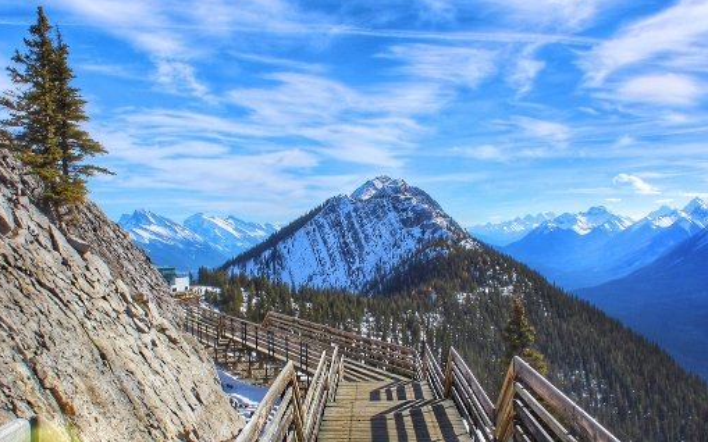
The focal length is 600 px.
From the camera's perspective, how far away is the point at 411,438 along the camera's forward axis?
10.9 metres

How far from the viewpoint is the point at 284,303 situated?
79.0 m

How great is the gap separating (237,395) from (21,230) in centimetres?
1080

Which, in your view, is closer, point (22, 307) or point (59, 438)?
point (59, 438)

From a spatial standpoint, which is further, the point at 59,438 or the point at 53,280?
the point at 53,280

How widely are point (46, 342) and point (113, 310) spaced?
10.5ft

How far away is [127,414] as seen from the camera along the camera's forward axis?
1158cm

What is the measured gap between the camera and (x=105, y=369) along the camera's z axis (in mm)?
12065

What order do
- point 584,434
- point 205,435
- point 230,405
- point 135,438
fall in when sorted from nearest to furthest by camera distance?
point 584,434 → point 135,438 → point 205,435 → point 230,405

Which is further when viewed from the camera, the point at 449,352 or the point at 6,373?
the point at 449,352

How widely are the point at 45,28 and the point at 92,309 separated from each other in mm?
7979

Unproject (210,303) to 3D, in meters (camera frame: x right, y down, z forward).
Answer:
(-15.78, 9.22, 65.12)

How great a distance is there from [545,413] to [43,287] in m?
10.1

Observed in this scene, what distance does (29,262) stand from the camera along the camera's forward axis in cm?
1235

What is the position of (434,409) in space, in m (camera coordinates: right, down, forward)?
(1.84, 4.30, 13.29)

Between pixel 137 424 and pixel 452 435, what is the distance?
6.25 meters

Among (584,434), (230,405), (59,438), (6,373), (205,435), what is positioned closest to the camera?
(59,438)

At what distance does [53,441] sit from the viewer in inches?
94.2

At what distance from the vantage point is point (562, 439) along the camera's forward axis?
6554 millimetres

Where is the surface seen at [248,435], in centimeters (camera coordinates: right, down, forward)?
(-105, 214, 577)

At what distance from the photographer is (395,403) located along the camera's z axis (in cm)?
1370

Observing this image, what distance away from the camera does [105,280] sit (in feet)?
48.3

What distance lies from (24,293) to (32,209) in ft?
10.7
